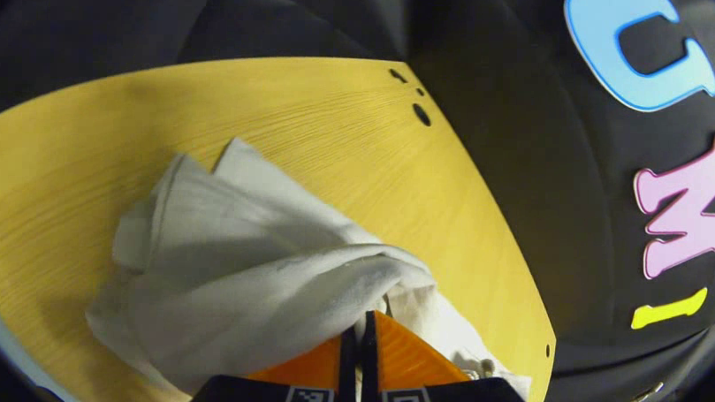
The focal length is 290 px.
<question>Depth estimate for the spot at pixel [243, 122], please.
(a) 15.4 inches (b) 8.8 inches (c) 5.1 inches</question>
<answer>b</answer>
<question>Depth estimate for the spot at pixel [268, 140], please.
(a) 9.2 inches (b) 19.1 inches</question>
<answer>a</answer>
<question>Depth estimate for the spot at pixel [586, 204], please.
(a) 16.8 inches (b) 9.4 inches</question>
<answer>a</answer>
